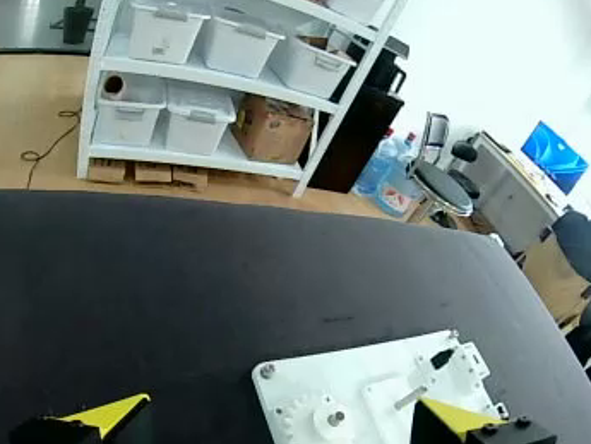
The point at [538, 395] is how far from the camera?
451 mm
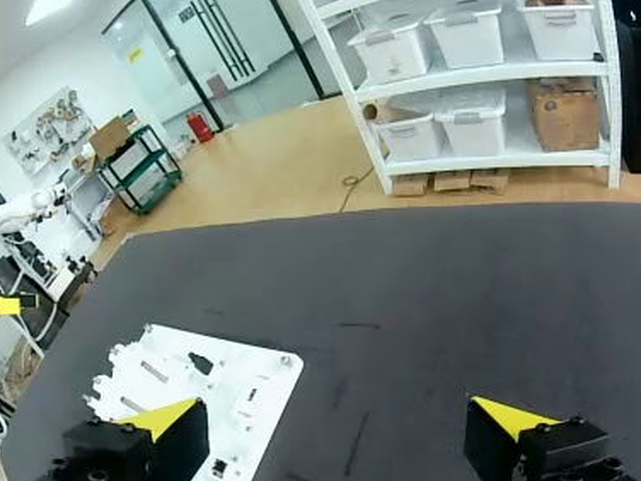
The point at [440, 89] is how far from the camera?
1463 mm
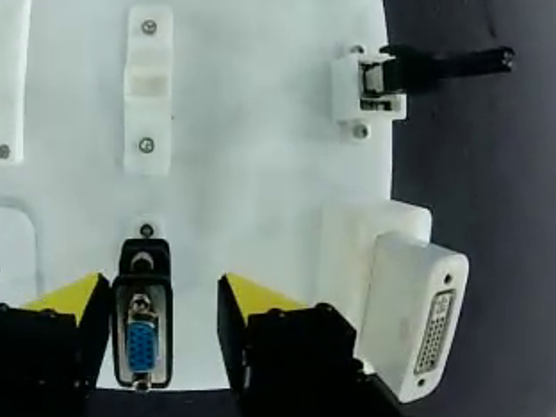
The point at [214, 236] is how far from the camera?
133 mm
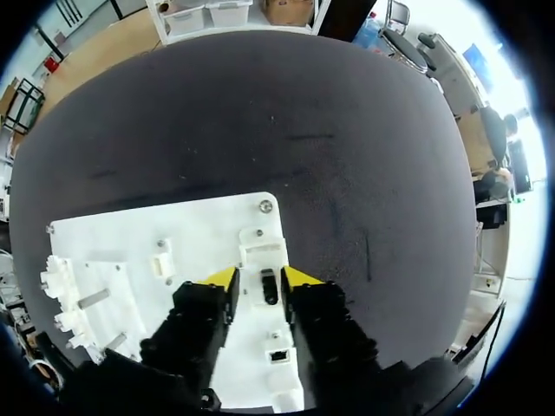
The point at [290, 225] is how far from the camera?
146 mm
